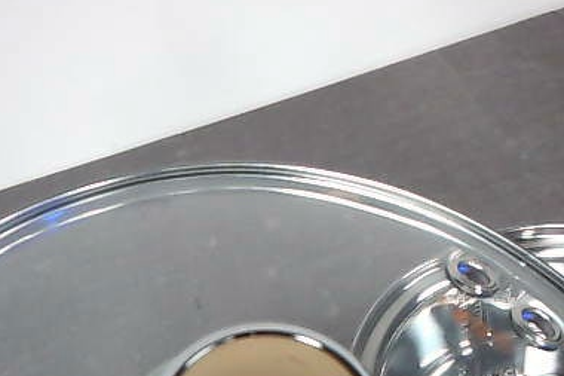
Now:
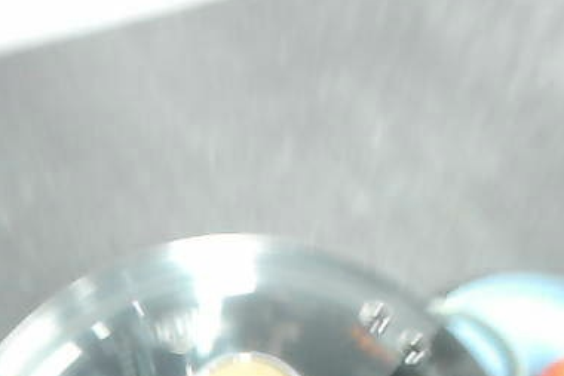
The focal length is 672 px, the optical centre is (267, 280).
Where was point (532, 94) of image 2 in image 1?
out of view
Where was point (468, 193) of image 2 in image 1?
out of view
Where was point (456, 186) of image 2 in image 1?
out of view
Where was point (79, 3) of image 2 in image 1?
[411, 36]
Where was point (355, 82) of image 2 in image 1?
out of view
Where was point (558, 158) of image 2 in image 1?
out of view
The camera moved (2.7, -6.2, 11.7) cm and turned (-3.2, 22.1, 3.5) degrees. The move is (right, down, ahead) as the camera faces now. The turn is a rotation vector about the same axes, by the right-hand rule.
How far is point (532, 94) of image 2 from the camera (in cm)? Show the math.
Same point in image 1: out of view, so can't triangulate
Estimated depth ≈ 69.7 cm
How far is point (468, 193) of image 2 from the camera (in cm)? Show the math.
Same point in image 1: out of view, so can't triangulate
Estimated depth ≈ 59.9 cm
